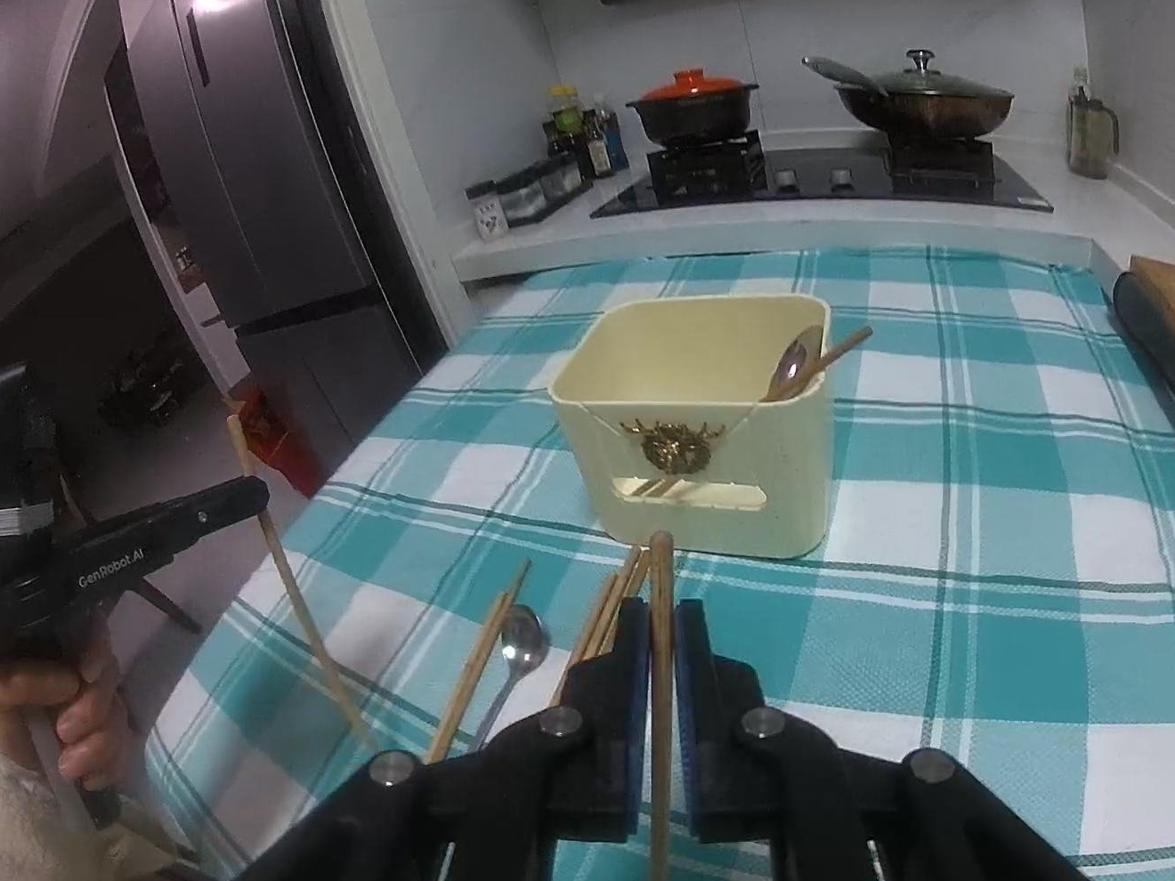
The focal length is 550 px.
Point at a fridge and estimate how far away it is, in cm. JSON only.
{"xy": [248, 119], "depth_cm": 70.6}
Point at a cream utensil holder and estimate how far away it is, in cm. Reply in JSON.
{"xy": [668, 380], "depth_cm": 41.6}
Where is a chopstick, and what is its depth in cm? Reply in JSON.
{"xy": [441, 746], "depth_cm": 28.3}
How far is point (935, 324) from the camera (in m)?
0.501
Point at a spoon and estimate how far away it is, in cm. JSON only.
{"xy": [525, 641], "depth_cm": 31.4}
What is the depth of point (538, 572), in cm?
37.9
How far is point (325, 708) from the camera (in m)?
0.316
